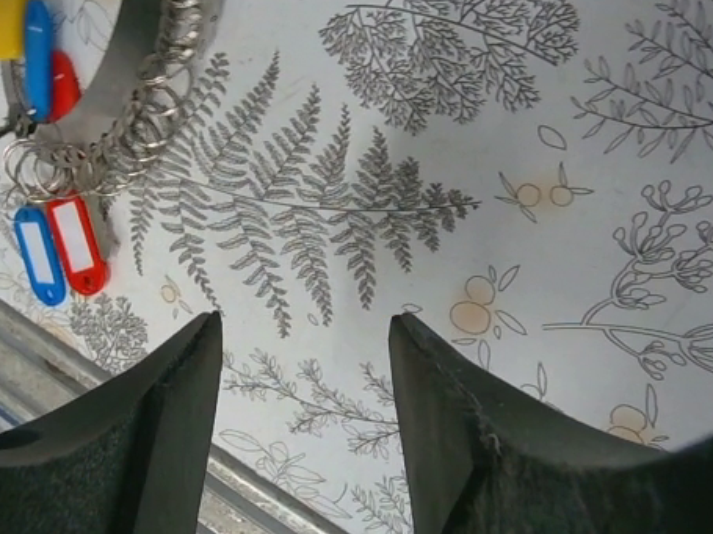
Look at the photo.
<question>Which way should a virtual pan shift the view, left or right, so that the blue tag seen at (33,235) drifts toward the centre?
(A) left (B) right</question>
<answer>A</answer>
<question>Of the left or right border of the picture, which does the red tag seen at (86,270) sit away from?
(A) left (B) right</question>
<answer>B</answer>
